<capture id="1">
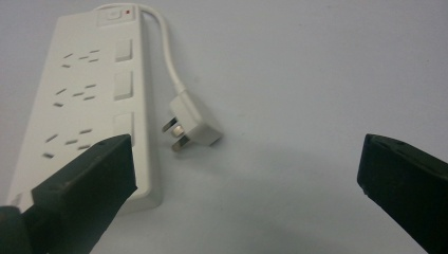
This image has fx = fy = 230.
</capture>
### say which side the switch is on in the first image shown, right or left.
left

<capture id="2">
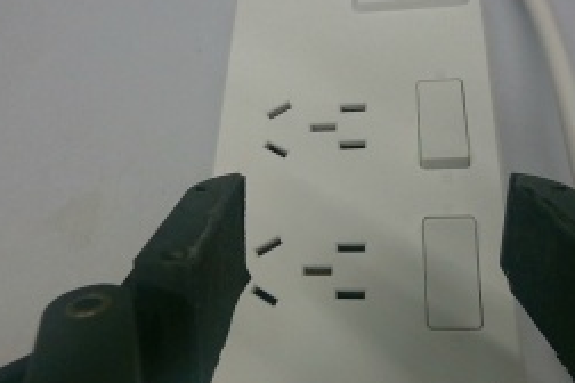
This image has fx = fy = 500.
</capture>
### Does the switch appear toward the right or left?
right

